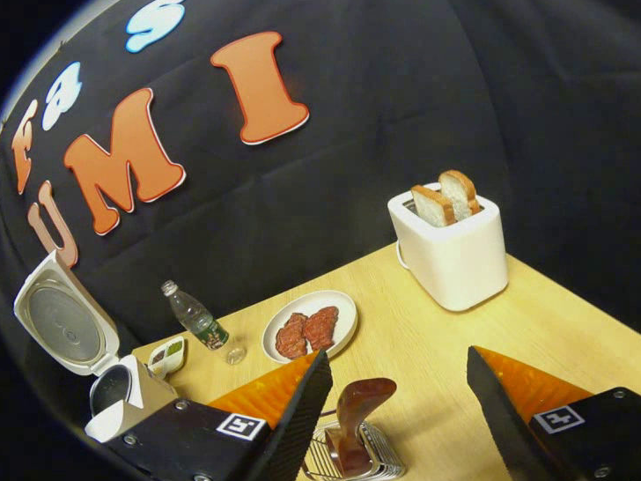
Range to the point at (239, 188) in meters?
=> 0.622
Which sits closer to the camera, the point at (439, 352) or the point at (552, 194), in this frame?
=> point at (439, 352)
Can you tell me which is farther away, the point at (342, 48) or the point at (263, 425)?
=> point at (342, 48)
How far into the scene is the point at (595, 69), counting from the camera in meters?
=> 0.239
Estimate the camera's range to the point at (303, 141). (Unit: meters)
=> 0.593
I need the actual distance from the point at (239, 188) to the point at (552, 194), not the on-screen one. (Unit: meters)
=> 0.749
